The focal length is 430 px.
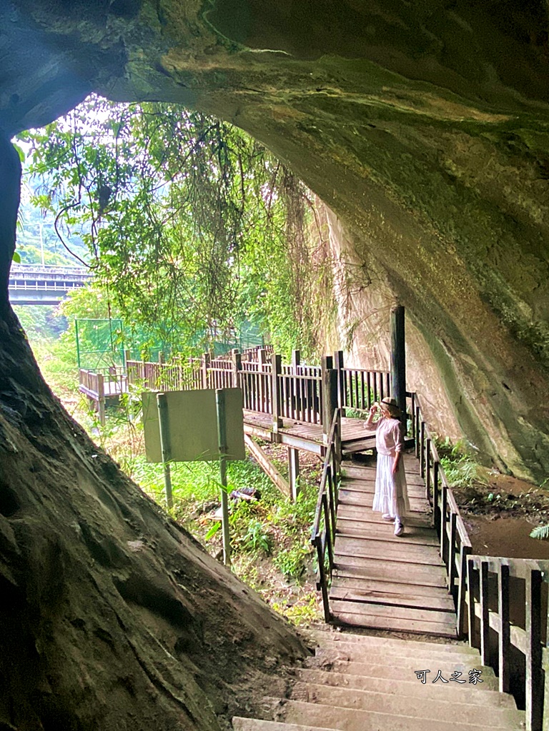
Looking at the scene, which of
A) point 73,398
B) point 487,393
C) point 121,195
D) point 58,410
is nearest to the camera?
point 58,410

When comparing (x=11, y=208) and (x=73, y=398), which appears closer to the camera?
(x=11, y=208)

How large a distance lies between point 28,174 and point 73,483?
10.7ft

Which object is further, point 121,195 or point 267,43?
point 121,195

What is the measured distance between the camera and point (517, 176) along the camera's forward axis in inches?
123

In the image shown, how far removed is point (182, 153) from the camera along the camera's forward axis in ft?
16.7

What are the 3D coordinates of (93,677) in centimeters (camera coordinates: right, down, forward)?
(-60, 103, 143)

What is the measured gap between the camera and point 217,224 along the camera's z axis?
5566 mm

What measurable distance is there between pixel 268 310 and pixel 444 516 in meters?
6.56

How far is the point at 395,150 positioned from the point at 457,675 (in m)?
3.89

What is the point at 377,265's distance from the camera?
26.3 feet

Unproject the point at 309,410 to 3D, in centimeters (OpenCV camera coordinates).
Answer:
(70, 90, 851)

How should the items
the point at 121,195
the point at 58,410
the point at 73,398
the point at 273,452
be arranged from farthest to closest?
the point at 73,398 → the point at 273,452 → the point at 121,195 → the point at 58,410

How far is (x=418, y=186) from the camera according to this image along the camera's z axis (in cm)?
389

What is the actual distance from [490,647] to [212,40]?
4.25 meters

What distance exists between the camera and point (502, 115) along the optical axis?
2396 millimetres

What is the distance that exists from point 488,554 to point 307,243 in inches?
236

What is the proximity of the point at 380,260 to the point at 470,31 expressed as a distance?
17.4 feet

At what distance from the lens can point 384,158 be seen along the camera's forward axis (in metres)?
3.77

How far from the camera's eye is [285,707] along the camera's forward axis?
81.7 inches

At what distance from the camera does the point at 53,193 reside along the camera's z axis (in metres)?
4.10

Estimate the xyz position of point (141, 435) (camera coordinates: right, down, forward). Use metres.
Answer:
(-2.56, 1.36, 8.31)

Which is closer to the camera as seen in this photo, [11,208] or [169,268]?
[11,208]
